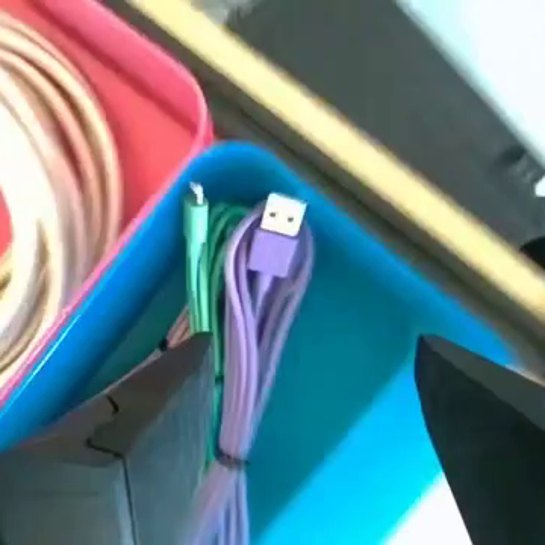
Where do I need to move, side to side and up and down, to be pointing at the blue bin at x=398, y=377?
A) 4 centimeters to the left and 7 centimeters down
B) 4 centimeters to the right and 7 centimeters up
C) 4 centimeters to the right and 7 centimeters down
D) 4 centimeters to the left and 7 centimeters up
C)
